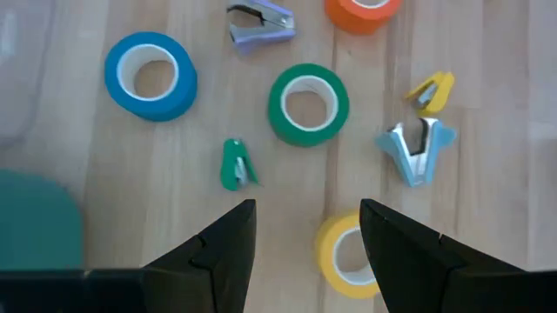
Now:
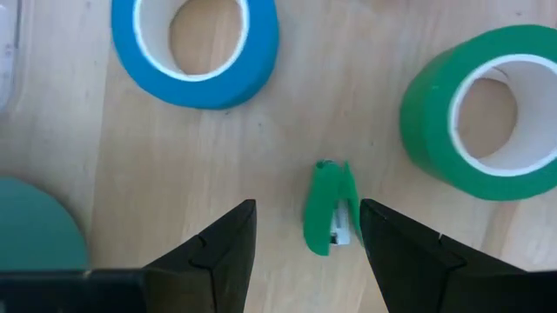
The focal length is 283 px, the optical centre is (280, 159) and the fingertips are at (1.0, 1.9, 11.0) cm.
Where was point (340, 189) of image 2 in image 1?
[237, 150]
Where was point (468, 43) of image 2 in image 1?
[284, 72]
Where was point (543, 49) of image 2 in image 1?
[317, 73]
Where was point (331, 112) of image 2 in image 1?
[230, 115]
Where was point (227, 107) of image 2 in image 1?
[170, 118]
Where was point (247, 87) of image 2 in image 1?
[180, 103]
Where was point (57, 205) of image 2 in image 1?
[62, 194]
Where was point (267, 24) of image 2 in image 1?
[189, 72]
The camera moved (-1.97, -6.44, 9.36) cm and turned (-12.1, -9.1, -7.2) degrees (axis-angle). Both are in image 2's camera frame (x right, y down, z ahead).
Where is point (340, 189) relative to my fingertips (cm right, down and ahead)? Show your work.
In image 1: (237, 150)
Lens distortion: small
Corrected for the turn = (237, 150) rotated by (12.1, 9.1, 7.2) degrees = (287, 87)
Shift in y = 87 - 189 = -102 px
Pixels from centre = 87 - 159 = -72 px
Depth = (focal length · move down - pixels from centre · move ahead) / shift = (283 · (-6.44) - (-72) · 9.36) / (-102) = (-1822.52 - (-673.92)) / (-102) = -1148.6 / (-102) = 11.3 cm
Right of the camera = (x - centre x) · depth / focal length = (340 - 280) · 11.3 / 283 = 2.4 cm
Down from the camera = (y - centre y) · depth / focal length = (189 - 159) · 11.3 / 283 = 1.2 cm
From the fingertips = (right, down, depth) - fingertips = (2.4, 1.2, 11.3) - (1.0, 1.9, 11.0) = (1.4, -0.7, 0.3) cm
Between the fingers? maybe
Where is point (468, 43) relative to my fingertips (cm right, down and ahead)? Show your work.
In image 1: (284, 72)
Lens distortion: small
Corrected for the turn = (284, 72) rotated by (12.1, 9.1, 7.2) degrees = (348, 3)
Shift in x = 348 - 468 = -120 px
Pixels from centre = 348 - 280 = 68 px
Depth = (focal length · move right - pixels from centre · move ahead) / shift = (283 · (-1.97) - 68 · 9.36) / (-120) = (-557.51 - 636.48) / (-120) = -1193.99 / (-120) = 9.9 cm
Right of the camera = (x - centre x) · depth / focal length = (468 - 280) · 9.9 / 283 = 6.6 cm
Down from the camera = (y - centre y) · depth / focal length = (43 - 159) · 9.9 / 283 = -4.1 cm
From the fingertips = (right, down, depth) - fingertips = (6.6, -4.1, 9.9) - (1.0, 1.9, 11.0) = (5.6, -6.0, -1.1) cm
Between the fingers? no
